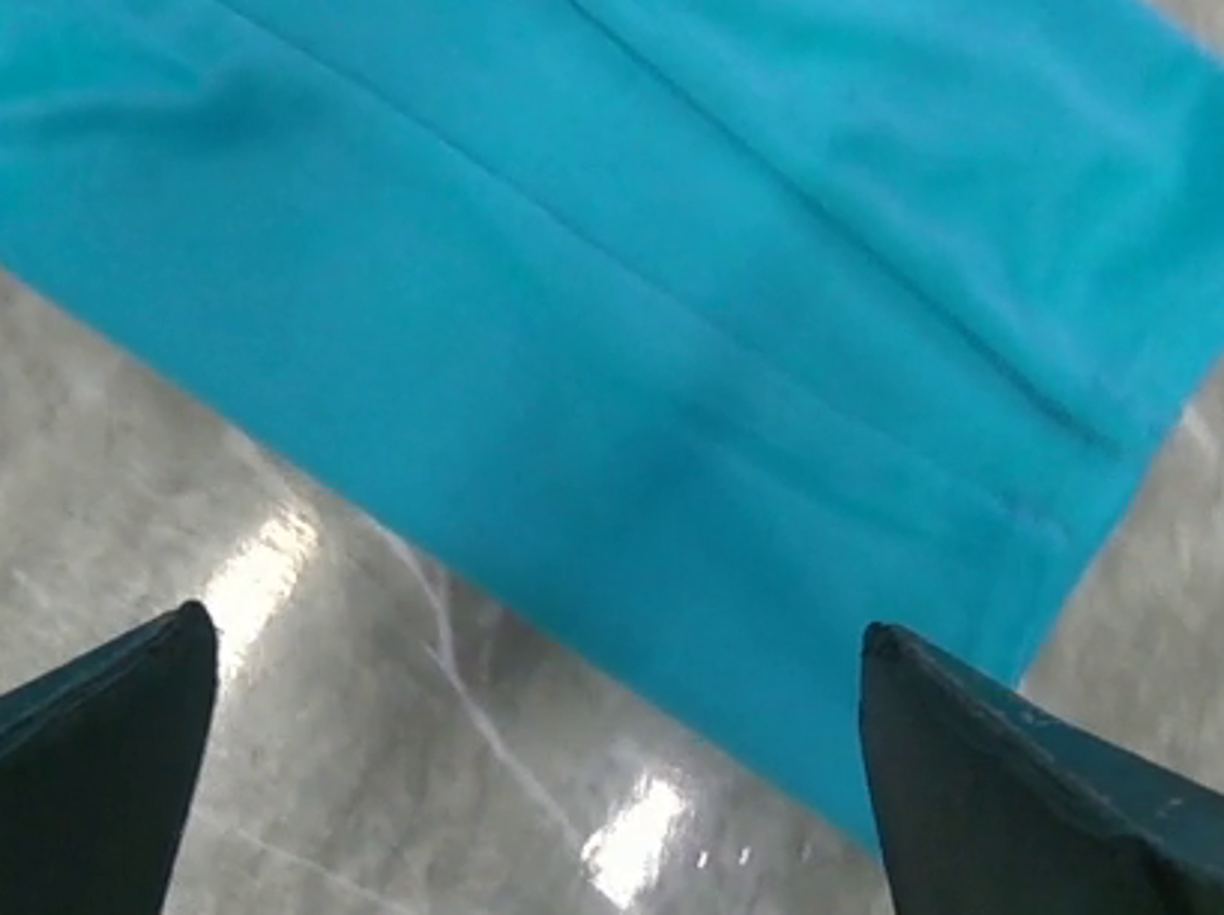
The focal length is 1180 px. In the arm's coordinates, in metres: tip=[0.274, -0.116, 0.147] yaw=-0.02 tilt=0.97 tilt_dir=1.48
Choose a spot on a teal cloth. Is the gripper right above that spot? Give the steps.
Teal cloth: pixel (653, 177)
Where the gripper would land: (496, 628)
Error right in the picture ≈ 0.037 m
Error up in the picture ≈ 0.114 m
Picture right, in the arm's axes = (cos(yaw), sin(yaw)) = (cos(-0.02), sin(-0.02)) = (1.000, -0.020)
Picture up, in the arm's axes = (-sin(yaw), cos(yaw)) = (0.020, 1.000)
Move = error right × picture right + error up × picture up = 0.037 × (1.000, -0.020) + 0.114 × (0.020, 1.000) = (0.039, 0.113) m
Target = tip + move = (0.274, -0.116) + (0.039, 0.113) = (0.313, -0.003) m
Length of the move = √(0.039² + 0.113²) = 0.120 m
Lined up (within 0.02 m)? 0.120 ≥ 0.02, so no
